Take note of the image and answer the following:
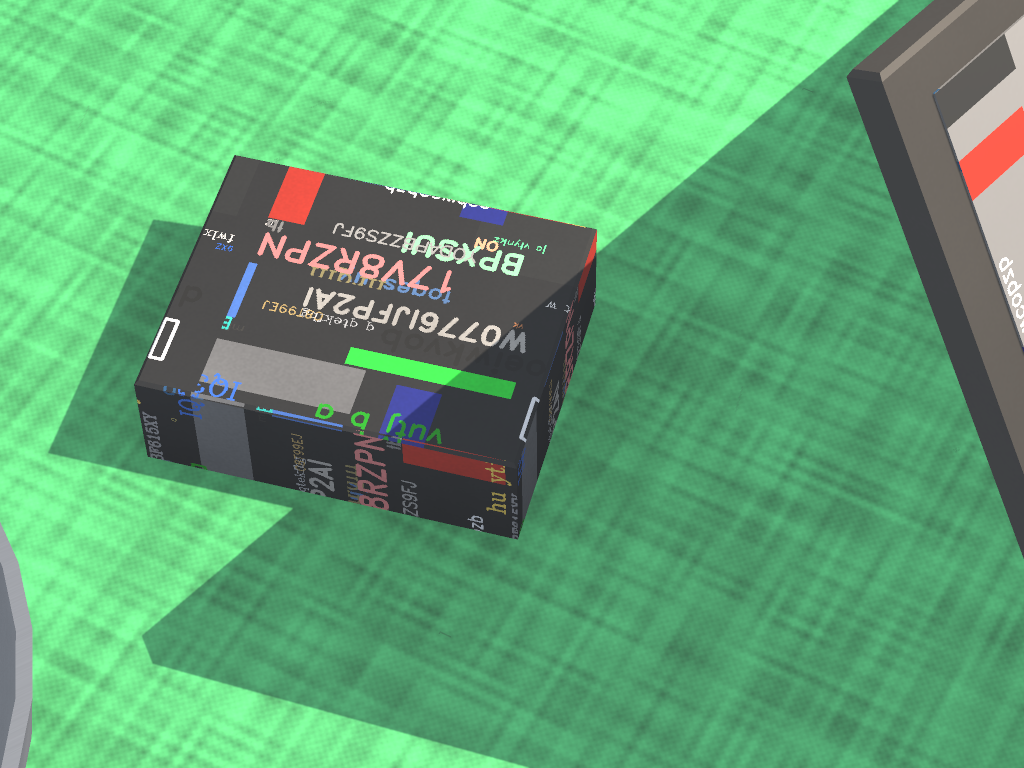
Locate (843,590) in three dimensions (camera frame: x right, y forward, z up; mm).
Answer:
(69, 618, -43)

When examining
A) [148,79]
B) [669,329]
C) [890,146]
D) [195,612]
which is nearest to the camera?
[890,146]

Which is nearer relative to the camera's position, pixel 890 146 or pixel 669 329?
pixel 890 146

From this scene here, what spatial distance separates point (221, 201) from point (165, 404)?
0.052 m

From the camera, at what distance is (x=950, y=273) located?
48.9 cm

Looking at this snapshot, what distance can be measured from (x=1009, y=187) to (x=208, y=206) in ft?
0.799

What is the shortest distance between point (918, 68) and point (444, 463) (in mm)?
171

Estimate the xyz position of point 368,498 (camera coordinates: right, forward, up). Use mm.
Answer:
(-30, 629, -24)

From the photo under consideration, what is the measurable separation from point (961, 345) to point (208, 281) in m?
0.195

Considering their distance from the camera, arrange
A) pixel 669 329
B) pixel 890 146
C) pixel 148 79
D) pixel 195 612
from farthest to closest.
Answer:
pixel 148 79, pixel 669 329, pixel 195 612, pixel 890 146

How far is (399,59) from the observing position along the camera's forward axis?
0.710 meters

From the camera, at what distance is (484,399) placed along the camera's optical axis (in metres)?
0.615

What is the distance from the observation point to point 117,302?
26.23 inches

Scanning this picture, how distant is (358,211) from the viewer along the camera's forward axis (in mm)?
645

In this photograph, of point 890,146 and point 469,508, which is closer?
point 890,146

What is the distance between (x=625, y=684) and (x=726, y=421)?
0.230 feet

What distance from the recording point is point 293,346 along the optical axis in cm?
62.3

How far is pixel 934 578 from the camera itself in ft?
2.034

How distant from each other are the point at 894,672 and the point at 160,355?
0.545ft

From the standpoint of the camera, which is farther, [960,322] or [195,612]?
[195,612]

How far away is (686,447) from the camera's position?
64.1 centimetres

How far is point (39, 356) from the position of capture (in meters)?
0.657

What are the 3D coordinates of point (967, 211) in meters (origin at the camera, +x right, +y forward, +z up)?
(0.075, 0.489, 0.028)
